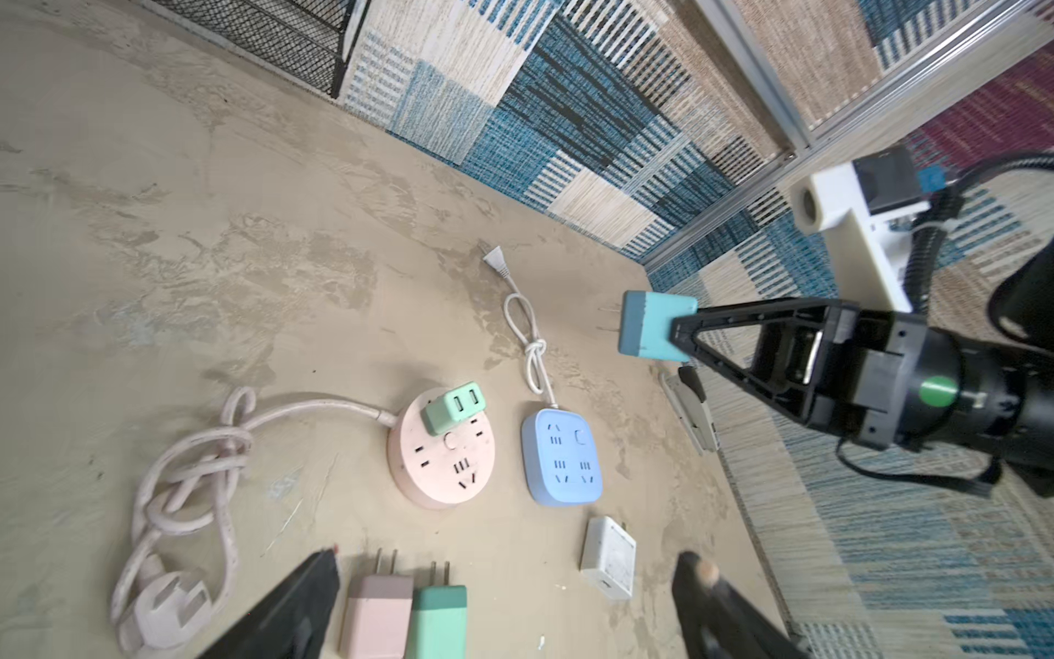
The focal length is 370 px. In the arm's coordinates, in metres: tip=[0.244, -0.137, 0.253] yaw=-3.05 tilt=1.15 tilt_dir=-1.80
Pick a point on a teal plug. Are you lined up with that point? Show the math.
Teal plug: at (459, 403)
Where the gripper would land if lowered vertically: (296, 563)
Gap right in the image ≈ 0.084 m
Gap up in the image ≈ 0.109 m
Image right, in the arm's axes = (cos(yaw), sin(yaw)) = (cos(-3.05), sin(-3.05)) = (-0.996, -0.091)
Image up, in the arm's axes = (-sin(yaw), cos(yaw)) = (0.091, -0.996)
Move = gap right × image right + gap up × image up = 0.084 × (-0.996, -0.091) + 0.109 × (0.091, -0.996) = (-0.074, -0.116) m
Goal = tip + move = (0.244, -0.137) + (-0.074, -0.116) = (0.170, -0.253) m
Length of the move = √((-0.074)² + (-0.116)²) = 0.138 m
Lined up (within 0.02 m)? 0.138 ≥ 0.02, so no
